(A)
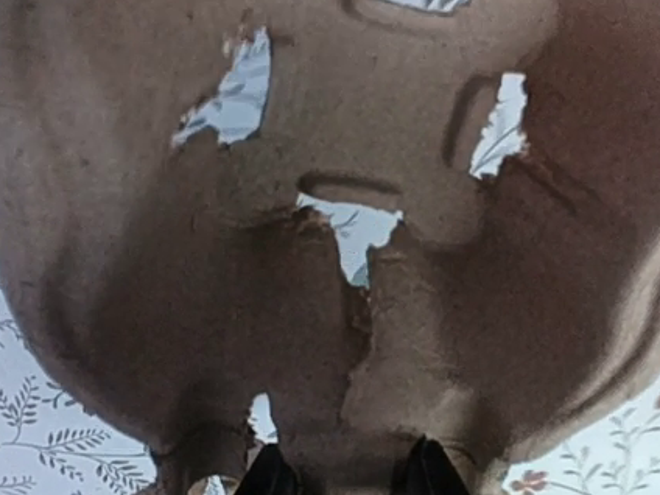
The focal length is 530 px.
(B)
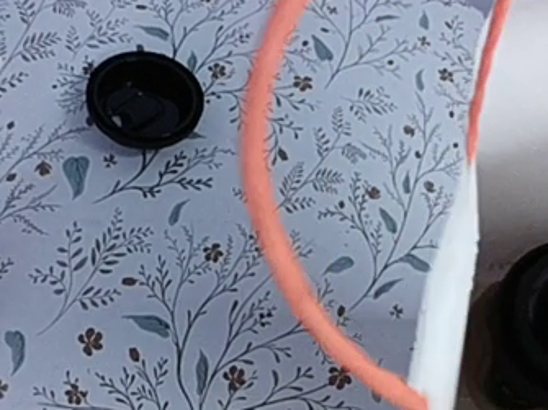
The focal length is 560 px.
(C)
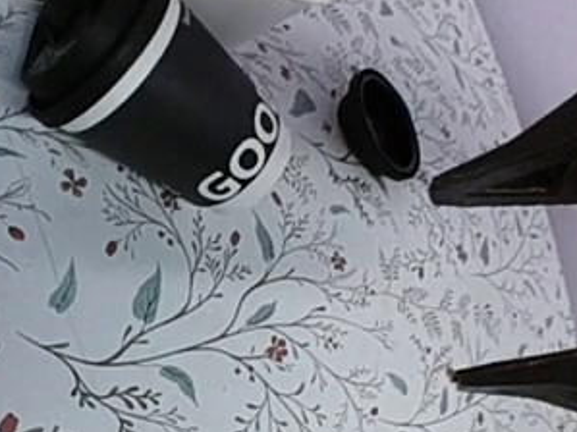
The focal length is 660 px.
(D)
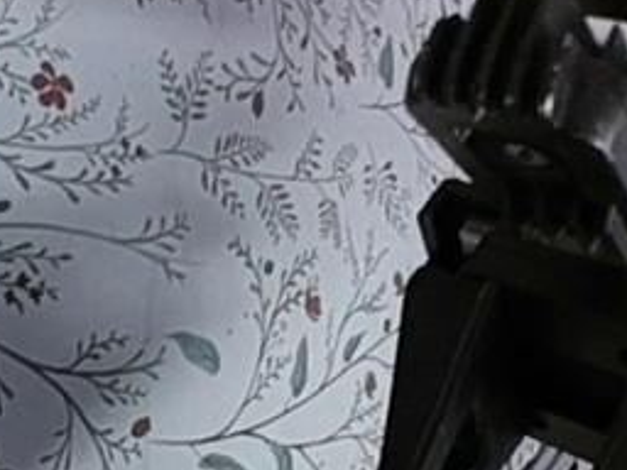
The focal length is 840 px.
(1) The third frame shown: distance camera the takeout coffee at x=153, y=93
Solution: around 26.1 cm
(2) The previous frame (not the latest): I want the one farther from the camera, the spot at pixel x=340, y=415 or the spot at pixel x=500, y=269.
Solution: the spot at pixel x=500, y=269
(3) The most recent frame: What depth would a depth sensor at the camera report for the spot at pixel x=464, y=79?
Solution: around 12.1 cm
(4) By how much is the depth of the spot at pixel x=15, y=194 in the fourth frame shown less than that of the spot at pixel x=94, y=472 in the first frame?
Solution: 3.7 cm
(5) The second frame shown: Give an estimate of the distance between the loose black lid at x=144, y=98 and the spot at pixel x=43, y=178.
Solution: around 10.2 cm
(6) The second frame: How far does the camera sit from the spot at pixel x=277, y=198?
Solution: around 42.0 cm
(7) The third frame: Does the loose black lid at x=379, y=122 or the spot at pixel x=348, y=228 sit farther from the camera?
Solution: the loose black lid at x=379, y=122
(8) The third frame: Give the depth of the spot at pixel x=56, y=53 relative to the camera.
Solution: around 25.9 cm
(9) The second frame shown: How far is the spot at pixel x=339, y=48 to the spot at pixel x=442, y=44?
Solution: around 12.8 cm
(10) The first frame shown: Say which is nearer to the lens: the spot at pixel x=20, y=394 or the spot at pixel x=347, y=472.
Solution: the spot at pixel x=347, y=472
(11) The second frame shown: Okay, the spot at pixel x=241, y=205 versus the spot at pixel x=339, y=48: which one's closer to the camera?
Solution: the spot at pixel x=241, y=205
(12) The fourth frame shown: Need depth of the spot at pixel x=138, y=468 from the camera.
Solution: around 22.1 cm
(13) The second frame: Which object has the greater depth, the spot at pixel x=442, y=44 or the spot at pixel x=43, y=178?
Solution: the spot at pixel x=442, y=44
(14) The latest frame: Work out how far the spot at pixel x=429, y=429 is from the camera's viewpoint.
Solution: around 17.2 cm
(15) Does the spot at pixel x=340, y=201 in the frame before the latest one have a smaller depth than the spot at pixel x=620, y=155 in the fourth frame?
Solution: no
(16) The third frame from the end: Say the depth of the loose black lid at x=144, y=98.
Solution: around 42.4 cm
